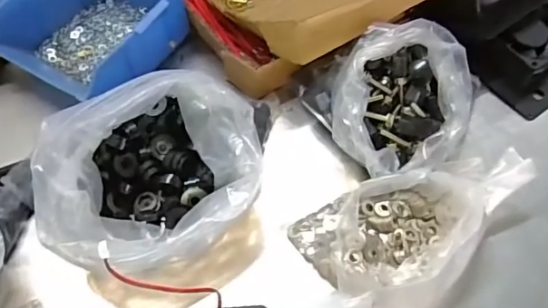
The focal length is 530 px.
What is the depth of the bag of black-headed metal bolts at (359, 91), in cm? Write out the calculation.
Endpoints: (389, 23), (389, 175)
Physical span ≈ 10.9 cm
Span in pixels = 175 − 23 = 152 px
Depth = focal length × physical span ÷ span in pixels = 530 × 10.9 ÷ 152 = 38.0 cm
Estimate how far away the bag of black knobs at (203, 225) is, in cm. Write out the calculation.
Endpoints: (30, 169), (262, 169)
Physical span ≈ 15.4 cm
Span in pixels = 262 − 30 = 232 px
Depth = focal length × physical span ÷ span in pixels = 530 × 15.4 ÷ 232 = 35.2 cm
